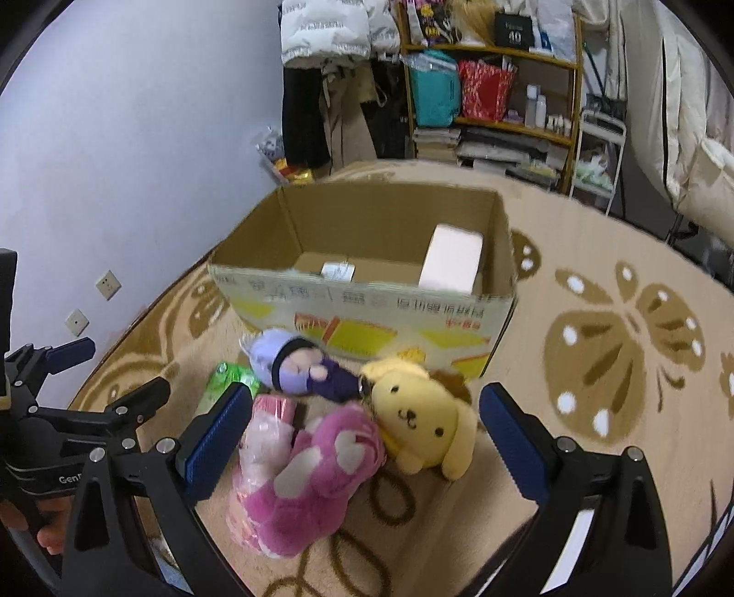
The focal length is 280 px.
Prompt: From the viewpoint of someone standing in front of the camera but facing away from the lens, on which side, left or right, does the yellow dog plush sit relative to the lavender-hooded doll?
Response: right

Prompt: Which sits closer to the frame's right border: the lavender-hooded doll or the yellow dog plush?
Response: the yellow dog plush

